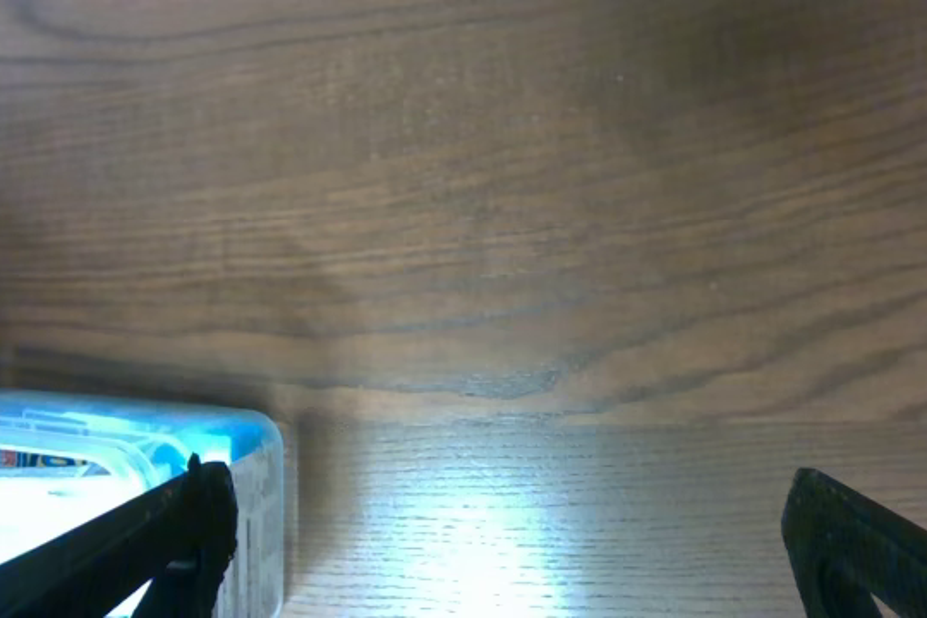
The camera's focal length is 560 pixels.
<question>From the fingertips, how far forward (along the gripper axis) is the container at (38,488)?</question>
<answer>12.4 centimetres</answer>
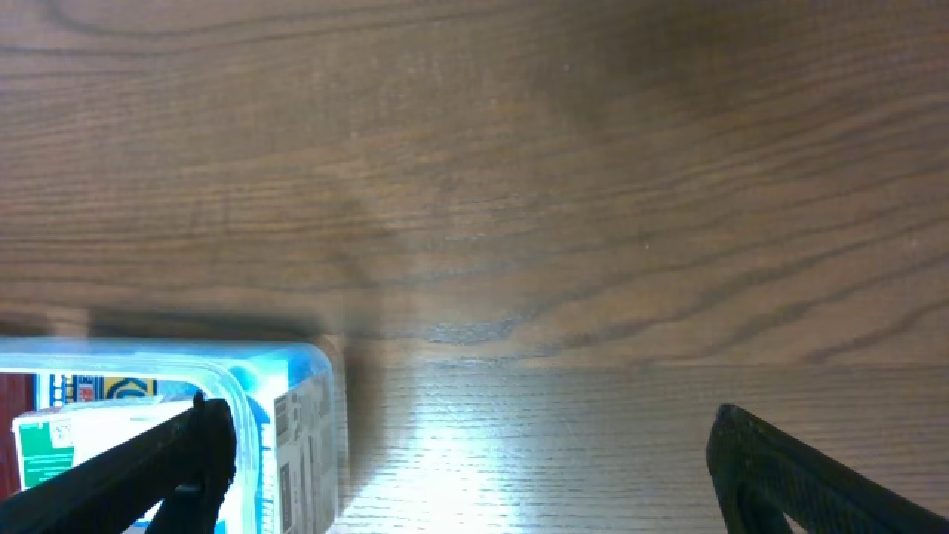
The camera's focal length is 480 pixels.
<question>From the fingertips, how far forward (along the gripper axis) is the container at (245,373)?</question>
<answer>11.1 centimetres</answer>
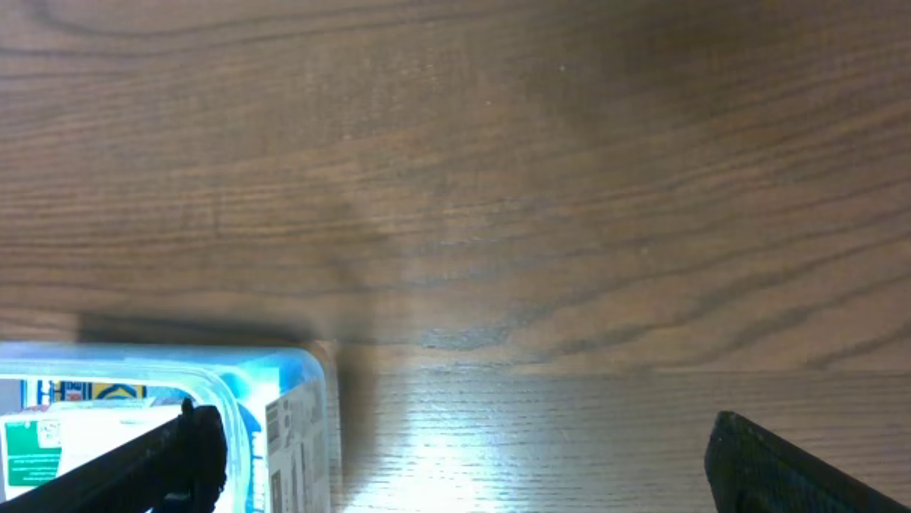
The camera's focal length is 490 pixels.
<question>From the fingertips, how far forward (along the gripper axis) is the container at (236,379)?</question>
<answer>10.7 centimetres</answer>
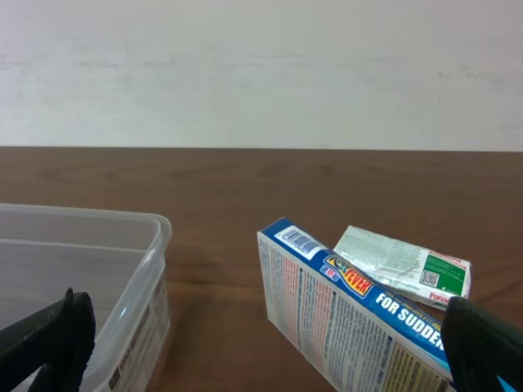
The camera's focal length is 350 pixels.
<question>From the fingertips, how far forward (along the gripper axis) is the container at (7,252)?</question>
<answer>18.2 centimetres</answer>
